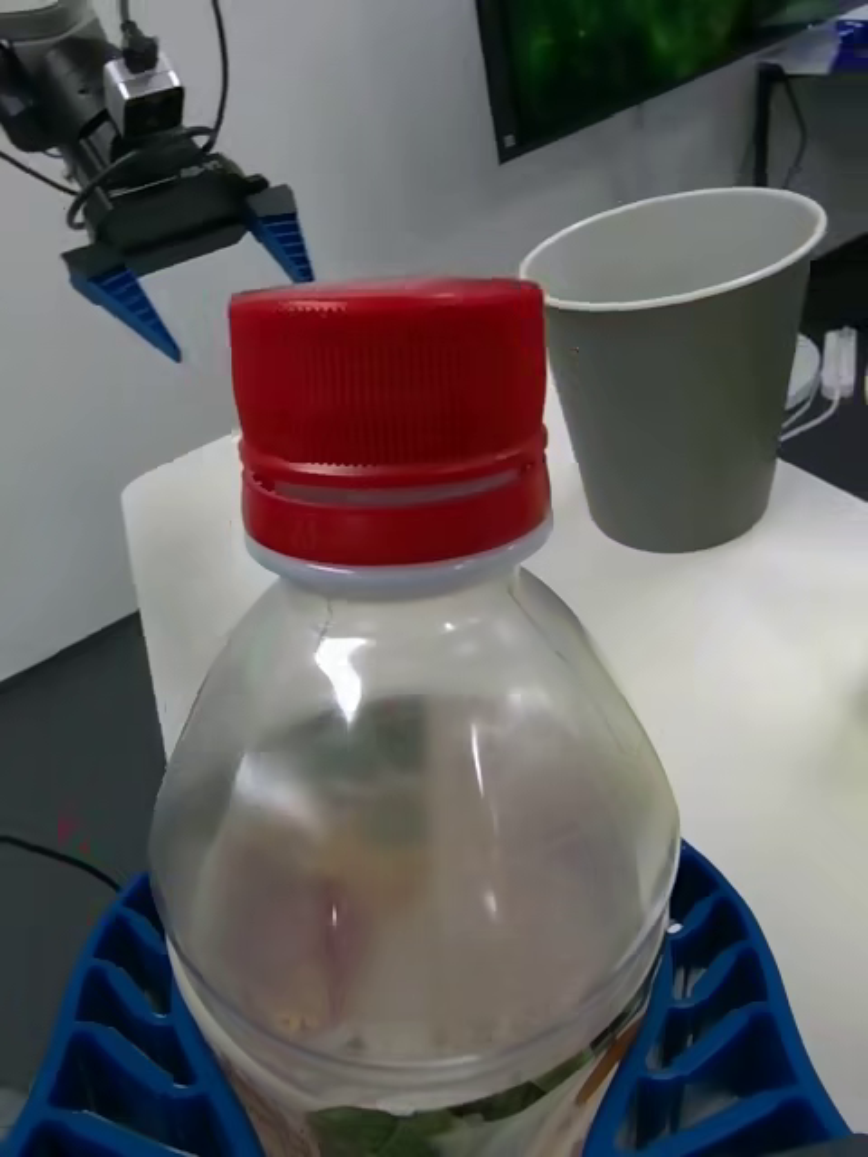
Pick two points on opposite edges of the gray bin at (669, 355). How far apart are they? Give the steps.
Actual size ≈ 27.8 cm
Opposite edges: (660, 200), (755, 523)
Size in pixels = √((755 - 660)² + (523 - 200)²) = 337 px
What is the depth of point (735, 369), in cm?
47.4
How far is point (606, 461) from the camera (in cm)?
56.7
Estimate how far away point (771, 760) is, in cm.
44.4
